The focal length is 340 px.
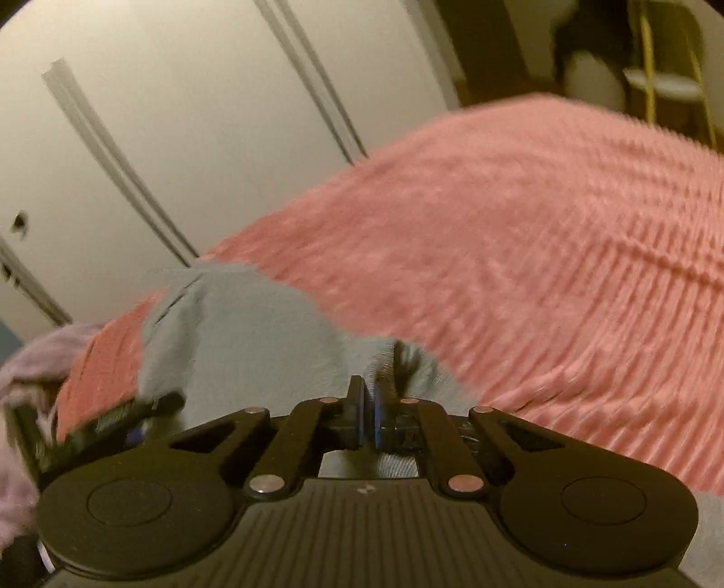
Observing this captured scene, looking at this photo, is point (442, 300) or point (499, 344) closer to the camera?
point (499, 344)

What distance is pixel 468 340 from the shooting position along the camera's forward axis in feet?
0.694

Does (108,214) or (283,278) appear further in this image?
(108,214)

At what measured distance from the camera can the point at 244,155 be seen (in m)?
1.125

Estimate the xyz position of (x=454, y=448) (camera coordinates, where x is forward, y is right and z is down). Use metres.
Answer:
(0.068, 0.020, 0.032)

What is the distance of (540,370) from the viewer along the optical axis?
0.578 ft

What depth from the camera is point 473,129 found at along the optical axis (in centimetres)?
43.1

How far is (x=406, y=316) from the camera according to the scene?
0.806 feet

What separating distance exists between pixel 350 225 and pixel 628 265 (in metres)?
0.267

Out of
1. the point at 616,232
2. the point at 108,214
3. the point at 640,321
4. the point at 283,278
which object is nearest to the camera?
the point at 640,321

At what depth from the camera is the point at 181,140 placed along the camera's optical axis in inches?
39.01

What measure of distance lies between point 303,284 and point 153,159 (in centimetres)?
113.3

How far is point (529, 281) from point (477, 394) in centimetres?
8.6

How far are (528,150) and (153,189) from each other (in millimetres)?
1277

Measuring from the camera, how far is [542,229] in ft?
0.785

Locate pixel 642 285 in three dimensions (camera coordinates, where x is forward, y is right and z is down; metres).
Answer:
(0.174, 0.191, -0.013)

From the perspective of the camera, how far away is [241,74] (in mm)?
930

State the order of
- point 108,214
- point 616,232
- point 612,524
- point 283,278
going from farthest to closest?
point 108,214 → point 283,278 → point 616,232 → point 612,524

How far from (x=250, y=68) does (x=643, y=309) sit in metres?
1.288

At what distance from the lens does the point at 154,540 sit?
0.034 m

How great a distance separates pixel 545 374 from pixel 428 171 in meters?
0.262

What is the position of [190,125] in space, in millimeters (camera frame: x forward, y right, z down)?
(970, -645, -655)
